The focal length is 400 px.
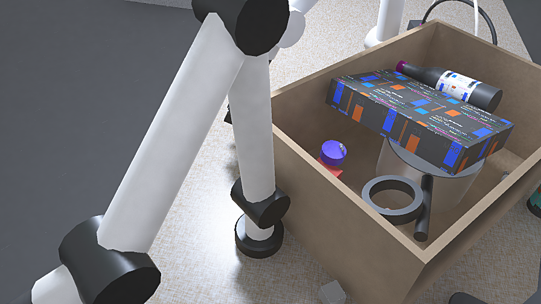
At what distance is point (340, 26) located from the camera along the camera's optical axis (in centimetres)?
140.8

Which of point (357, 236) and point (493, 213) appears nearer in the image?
point (357, 236)

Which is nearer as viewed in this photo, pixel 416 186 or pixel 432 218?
pixel 416 186

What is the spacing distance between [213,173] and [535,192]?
2.269ft

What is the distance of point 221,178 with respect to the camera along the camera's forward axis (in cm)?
88.2

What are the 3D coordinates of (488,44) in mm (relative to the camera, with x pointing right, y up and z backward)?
(502, 248, -911)

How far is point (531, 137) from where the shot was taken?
92.0 cm

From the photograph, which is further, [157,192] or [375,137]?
[375,137]

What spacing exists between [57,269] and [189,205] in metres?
0.435

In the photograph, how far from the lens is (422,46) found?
1.011 m

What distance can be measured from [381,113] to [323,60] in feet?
1.820

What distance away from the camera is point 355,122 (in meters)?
1.015

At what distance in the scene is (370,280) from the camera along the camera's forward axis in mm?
626

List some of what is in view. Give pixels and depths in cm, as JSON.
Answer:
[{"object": "bottle", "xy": [454, 85], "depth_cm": 83.3}, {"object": "cylinder", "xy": [332, 153], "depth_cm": 79.9}, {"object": "box", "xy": [420, 118], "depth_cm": 70.3}]

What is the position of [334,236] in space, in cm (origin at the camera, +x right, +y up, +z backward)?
(10.6, -14.1, -65.7)

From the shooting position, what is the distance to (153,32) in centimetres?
255.3

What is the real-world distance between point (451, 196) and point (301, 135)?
1.092 ft

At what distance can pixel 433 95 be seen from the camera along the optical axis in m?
0.823
